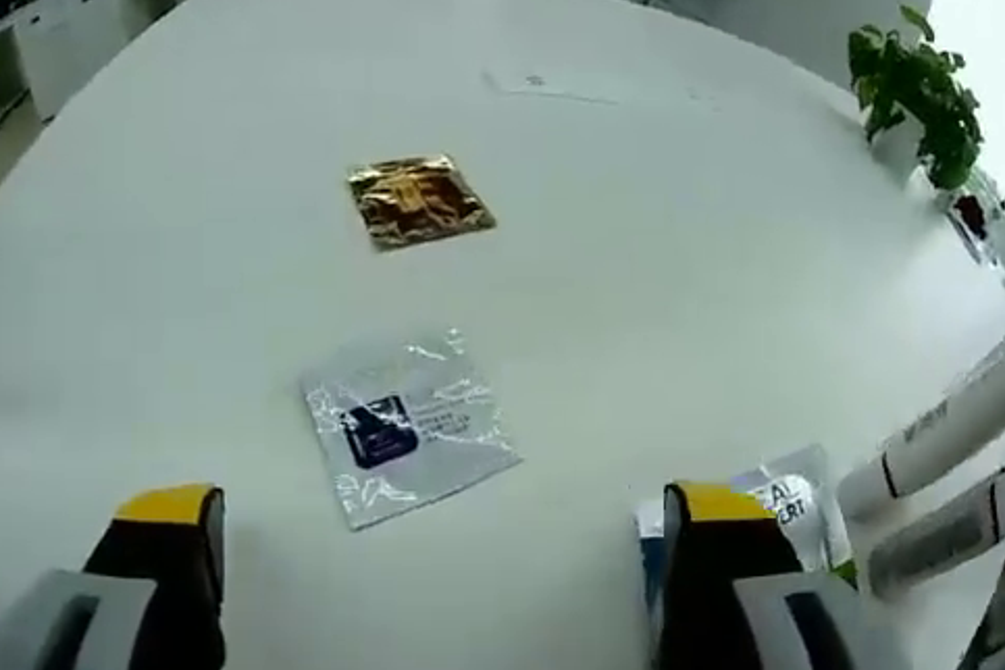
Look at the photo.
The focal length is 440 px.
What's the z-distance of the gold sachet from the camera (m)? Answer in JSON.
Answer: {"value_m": 0.232}
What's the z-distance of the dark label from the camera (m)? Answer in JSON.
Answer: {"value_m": 0.151}
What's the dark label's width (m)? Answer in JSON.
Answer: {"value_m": 0.024}
